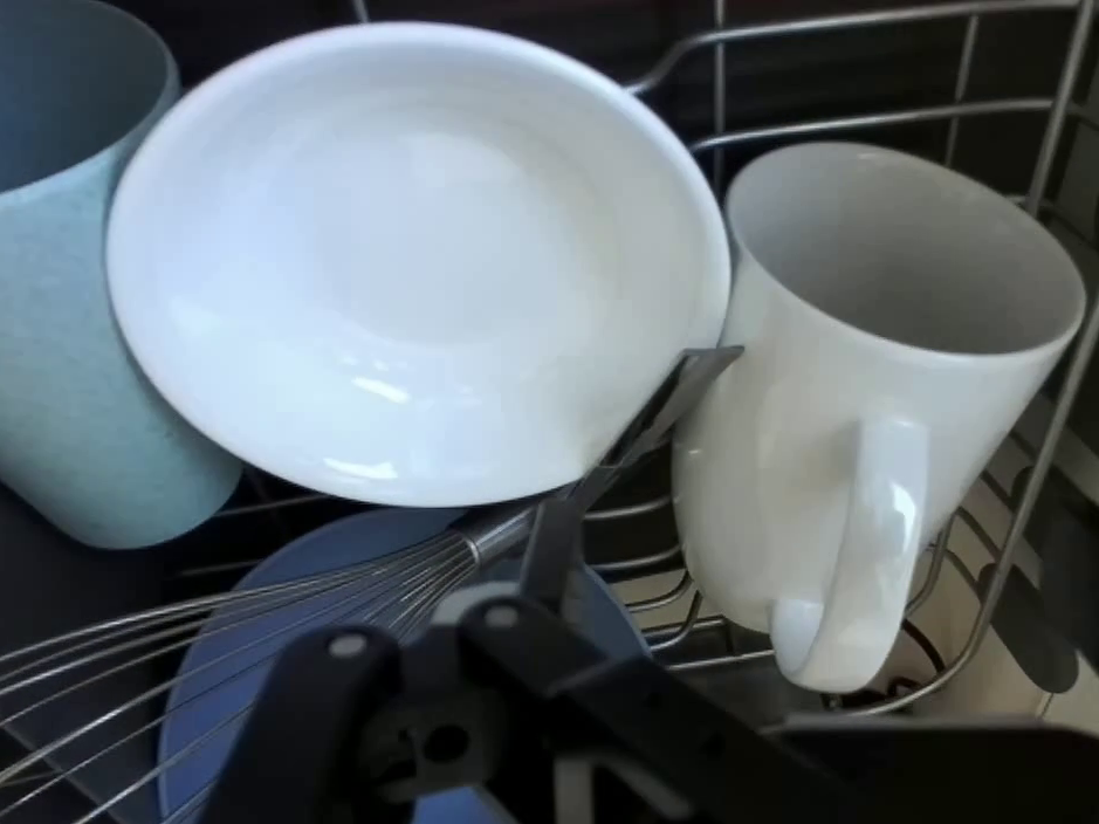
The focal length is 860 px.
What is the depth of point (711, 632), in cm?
39.0
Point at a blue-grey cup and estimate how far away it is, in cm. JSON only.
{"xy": [7, 235], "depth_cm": 16.1}
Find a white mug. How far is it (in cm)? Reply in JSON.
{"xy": [863, 399], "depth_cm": 20.0}
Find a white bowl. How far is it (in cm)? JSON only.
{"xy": [419, 260], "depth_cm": 21.4}
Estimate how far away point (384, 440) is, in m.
0.234
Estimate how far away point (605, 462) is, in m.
0.240
